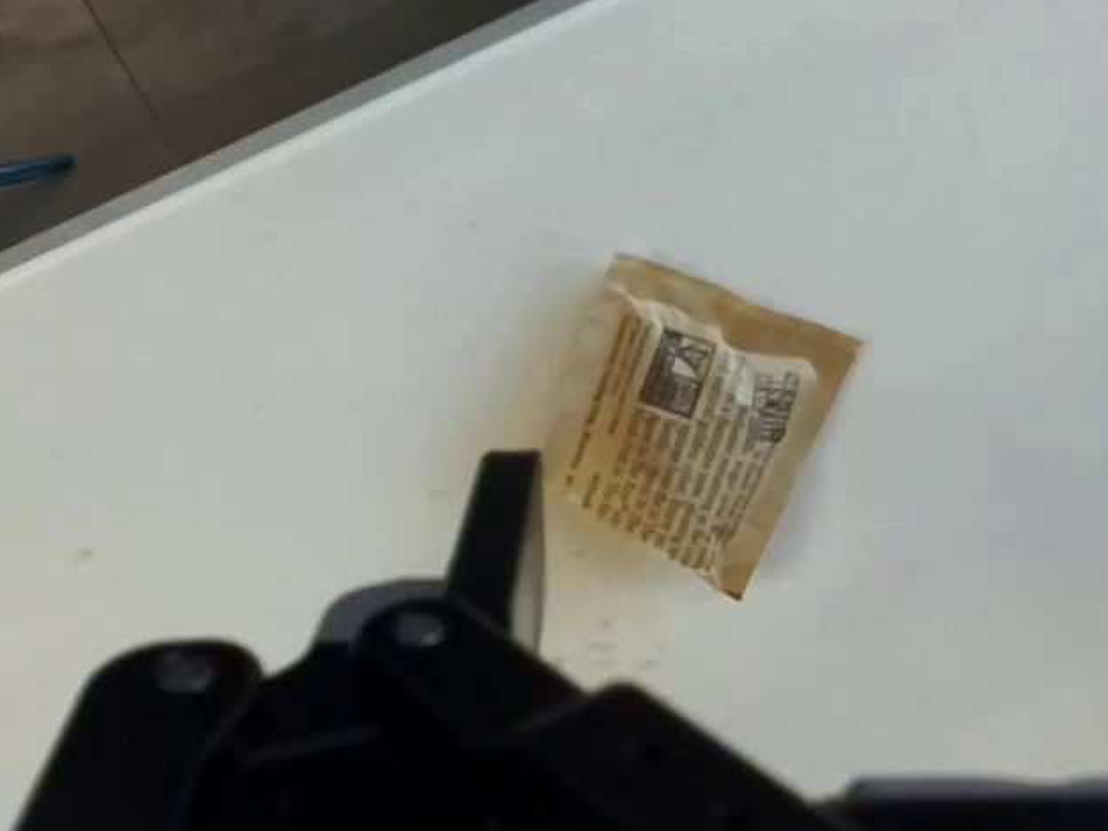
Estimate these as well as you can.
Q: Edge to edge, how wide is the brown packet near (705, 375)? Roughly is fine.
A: about 48 mm
